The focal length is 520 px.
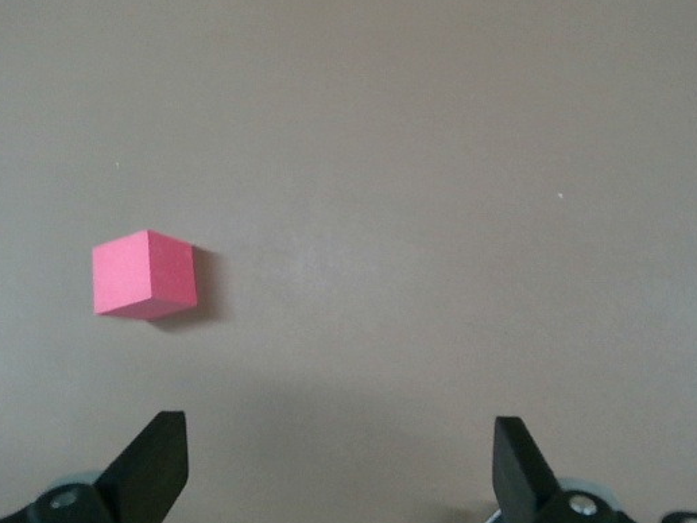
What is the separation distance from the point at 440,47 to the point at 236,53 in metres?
0.204

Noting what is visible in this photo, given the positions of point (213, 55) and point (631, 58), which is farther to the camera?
point (213, 55)

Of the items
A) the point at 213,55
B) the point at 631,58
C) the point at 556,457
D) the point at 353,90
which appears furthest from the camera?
the point at 213,55

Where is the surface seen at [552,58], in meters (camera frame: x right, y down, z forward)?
(0.160, -0.160, 0.397)

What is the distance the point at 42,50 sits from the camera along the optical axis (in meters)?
0.613

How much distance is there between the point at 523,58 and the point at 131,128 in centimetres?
38.8

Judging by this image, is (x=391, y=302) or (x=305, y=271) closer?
(x=391, y=302)

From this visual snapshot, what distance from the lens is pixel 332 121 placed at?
458 millimetres

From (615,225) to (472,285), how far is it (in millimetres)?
109

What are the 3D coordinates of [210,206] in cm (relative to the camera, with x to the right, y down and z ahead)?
(-12.7, -5.1, 48.8)

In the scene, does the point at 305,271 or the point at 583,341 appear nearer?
the point at 583,341

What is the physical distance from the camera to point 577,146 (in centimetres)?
37.9

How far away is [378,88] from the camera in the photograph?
0.448 m

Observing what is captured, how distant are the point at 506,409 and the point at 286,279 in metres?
0.203

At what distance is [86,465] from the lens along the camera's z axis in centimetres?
48.5

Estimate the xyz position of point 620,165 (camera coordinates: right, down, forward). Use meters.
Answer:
(0.197, -0.070, 0.366)

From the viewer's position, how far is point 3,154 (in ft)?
1.979

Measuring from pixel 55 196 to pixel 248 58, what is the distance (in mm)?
254

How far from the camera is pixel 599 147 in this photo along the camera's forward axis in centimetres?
37.3

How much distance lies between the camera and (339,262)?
0.432 meters

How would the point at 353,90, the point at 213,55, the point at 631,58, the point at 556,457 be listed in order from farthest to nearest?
the point at 213,55 > the point at 353,90 > the point at 631,58 > the point at 556,457

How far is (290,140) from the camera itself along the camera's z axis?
47.0cm

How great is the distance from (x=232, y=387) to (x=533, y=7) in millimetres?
400
